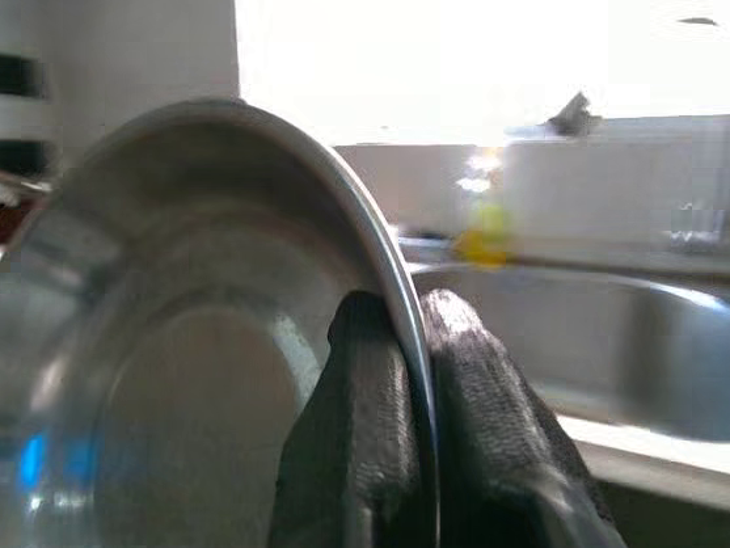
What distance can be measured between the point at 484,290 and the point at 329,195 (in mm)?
739

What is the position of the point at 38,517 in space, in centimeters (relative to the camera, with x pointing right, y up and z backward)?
(-10.1, -7.5, -16.4)

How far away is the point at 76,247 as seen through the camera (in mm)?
166

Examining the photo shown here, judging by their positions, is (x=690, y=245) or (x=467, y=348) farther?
(x=690, y=245)

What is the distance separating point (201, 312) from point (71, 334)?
5.2cm

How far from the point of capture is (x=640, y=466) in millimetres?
311

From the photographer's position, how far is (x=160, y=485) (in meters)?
0.152

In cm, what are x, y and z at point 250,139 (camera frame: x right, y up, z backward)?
(-2.6, 3.0, -12.0)

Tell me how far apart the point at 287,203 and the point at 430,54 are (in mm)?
908

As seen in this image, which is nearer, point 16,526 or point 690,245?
point 16,526

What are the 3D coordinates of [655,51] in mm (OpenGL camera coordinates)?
(434, 331, -793)

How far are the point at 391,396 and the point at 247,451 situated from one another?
0.269ft

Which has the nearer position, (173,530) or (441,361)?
(441,361)

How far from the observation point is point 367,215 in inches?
3.44

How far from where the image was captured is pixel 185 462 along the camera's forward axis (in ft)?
0.485

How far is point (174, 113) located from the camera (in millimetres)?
128

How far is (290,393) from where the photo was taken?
0.133m

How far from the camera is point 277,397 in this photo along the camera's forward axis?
135 mm

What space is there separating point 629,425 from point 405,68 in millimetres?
693

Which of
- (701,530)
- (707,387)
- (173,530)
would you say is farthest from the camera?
(707,387)

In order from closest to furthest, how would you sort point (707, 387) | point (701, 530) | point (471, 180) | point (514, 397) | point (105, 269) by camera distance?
1. point (514, 397)
2. point (105, 269)
3. point (701, 530)
4. point (707, 387)
5. point (471, 180)

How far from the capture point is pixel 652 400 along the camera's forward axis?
2.307ft

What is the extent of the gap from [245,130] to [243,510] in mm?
92
